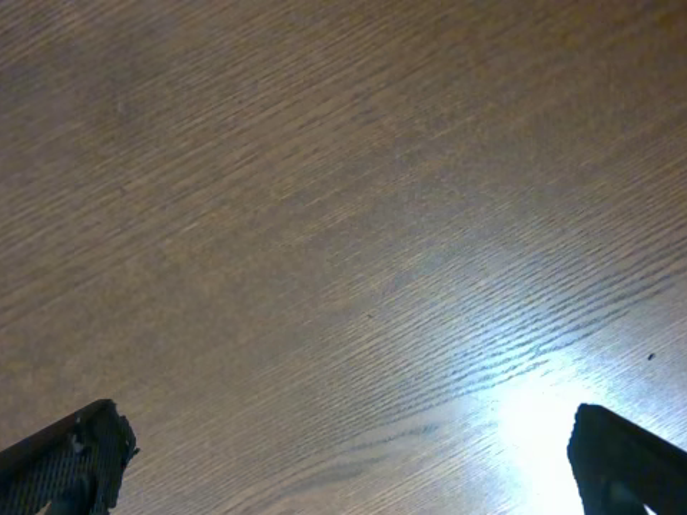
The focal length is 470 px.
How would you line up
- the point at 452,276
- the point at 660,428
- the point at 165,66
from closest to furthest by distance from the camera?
1. the point at 165,66
2. the point at 452,276
3. the point at 660,428

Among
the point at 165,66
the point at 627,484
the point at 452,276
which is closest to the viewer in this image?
the point at 627,484

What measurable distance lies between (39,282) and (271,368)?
126 millimetres

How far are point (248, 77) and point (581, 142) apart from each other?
0.606ft

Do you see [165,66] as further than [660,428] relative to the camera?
No

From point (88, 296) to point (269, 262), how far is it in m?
0.094

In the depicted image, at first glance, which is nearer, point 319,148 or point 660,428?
point 319,148

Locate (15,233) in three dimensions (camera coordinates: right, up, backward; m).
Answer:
(-0.163, 0.012, -0.229)

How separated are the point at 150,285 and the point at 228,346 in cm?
5.1

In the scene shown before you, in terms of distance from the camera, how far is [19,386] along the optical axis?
0.239 meters

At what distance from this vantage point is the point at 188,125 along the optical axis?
0.761ft

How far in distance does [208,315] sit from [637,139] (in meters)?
0.259

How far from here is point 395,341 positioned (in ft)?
0.856

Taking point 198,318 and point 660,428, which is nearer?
point 198,318

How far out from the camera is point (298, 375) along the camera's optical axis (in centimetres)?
25.7

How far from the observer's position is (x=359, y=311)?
0.839 ft

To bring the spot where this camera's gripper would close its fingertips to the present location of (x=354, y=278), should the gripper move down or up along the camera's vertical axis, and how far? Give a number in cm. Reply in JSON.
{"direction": "up", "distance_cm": 2.3}

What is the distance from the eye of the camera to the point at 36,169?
22.6cm

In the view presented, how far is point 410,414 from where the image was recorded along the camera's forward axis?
268mm

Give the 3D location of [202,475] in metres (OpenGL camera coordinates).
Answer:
(-0.078, -0.122, -0.258)

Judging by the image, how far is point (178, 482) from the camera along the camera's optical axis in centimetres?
25.7

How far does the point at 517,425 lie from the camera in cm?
27.7

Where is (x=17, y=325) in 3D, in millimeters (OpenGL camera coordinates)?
(-166, -35, -235)

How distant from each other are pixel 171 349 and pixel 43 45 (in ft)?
0.529

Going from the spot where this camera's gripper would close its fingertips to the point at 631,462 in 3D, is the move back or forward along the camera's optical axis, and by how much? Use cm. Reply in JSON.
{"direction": "back", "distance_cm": 2.0}

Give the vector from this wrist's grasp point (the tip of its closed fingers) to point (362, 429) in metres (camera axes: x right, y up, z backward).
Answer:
(0.011, -0.064, -0.171)

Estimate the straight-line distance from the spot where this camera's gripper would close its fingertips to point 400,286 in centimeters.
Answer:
16.6
